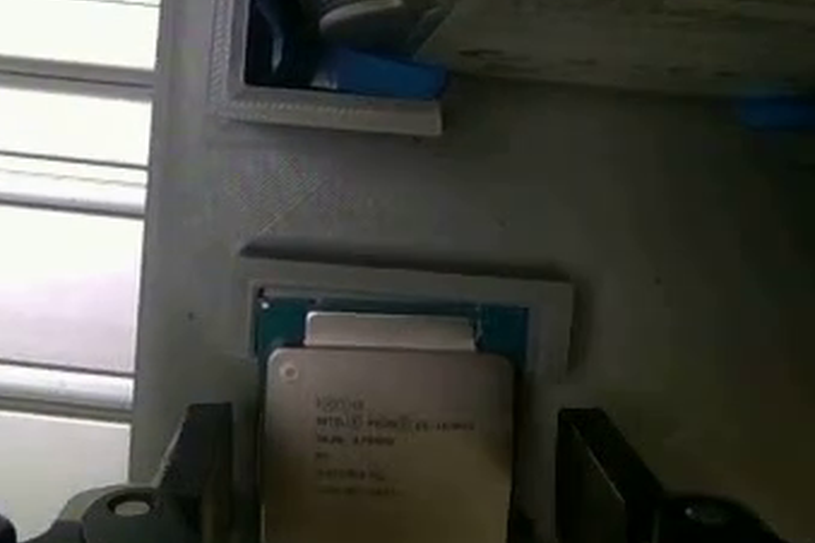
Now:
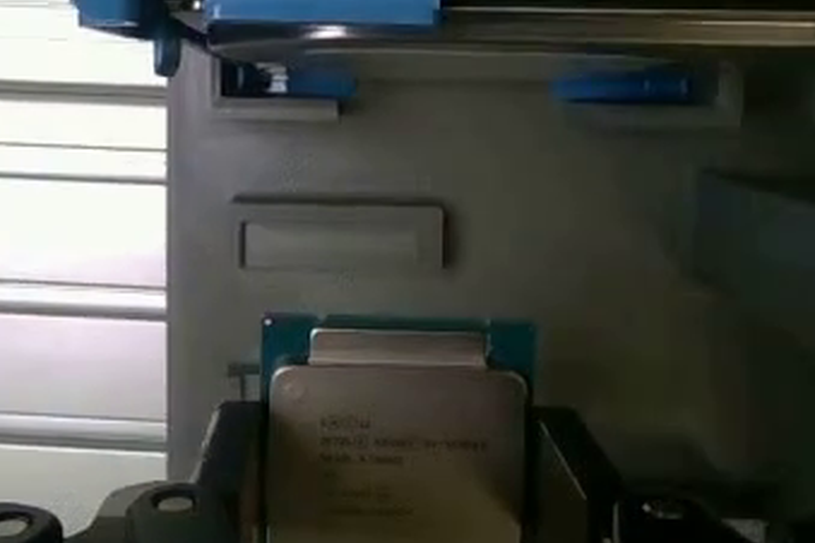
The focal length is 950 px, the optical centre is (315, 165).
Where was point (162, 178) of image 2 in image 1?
[137, 202]
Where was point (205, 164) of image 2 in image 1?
[207, 185]
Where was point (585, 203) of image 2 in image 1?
[780, 284]
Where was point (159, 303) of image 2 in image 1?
[123, 397]
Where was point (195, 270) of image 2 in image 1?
[181, 352]
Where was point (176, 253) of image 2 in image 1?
[153, 325]
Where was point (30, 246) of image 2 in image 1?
out of view
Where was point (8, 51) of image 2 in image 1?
out of view
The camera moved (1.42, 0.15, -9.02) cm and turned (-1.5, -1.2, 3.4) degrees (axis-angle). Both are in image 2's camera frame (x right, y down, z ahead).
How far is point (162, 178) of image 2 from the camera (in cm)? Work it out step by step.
Match in image 1: (137, 202)
Lens distortion: small
Without the rotation = (137, 202) rotated by (1.5, 1.2, -3.4) degrees = (159, 187)
Parallax in y = 187 − 178 = 9 px, too small to triangulate
Estimated depth ≈ 26.8 cm
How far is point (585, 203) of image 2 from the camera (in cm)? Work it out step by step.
Match in image 1: (780, 284)
Lens distortion: small
Without the rotation = (780, 284) rotated by (1.5, 1.2, -3.4) degrees = (809, 231)
Parallax in x = 809 − 585 = 224 px
Pixels from centre = 809 − 315 = 494 px
Depth = (focal length × move right − pixels from centre × move ahead) ÷ parallax = (950 × 1.42 − 494 × (-9.02)) ÷ 224 = (1349 − (-4455.88)) ÷ 224 = 5804.88 ÷ 224 = 25.9 cm
